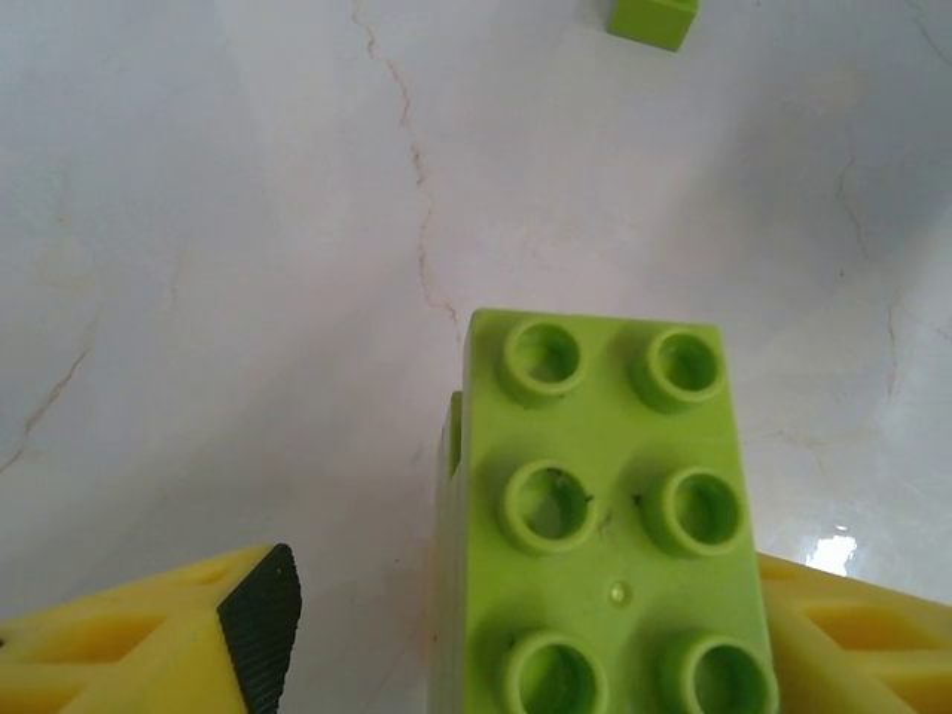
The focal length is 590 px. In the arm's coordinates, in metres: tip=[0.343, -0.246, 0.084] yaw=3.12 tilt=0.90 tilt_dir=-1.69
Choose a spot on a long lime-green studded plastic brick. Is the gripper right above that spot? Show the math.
Long lime-green studded plastic brick: pixel (610, 521)
Where the gripper would land: (486, 573)
Gap right in the image: about 0.009 m
Gap up in the image: about 0.002 m
Image right, in the arm's axes = (cos(yaw), sin(yaw)) = (cos(3.12), sin(3.12)) = (-1.000, 0.022)
Image up, in the arm's axes = (-sin(yaw), cos(yaw)) = (-0.022, -1.000)
Move = gap right * image right + gap up * image up = 0.009 * (-1.000, 0.022) + 0.002 * (-0.022, -1.000) = (-0.009, -0.002) m
Target = tip + move = (0.343, -0.246) + (-0.009, -0.002) = (0.334, -0.248) m
Length of the move = sqrt((-0.009)^2 + (-0.002)^2) = 0.009 m
Lined up (within 0.02 m)? 0.009 < 0.02, so yes
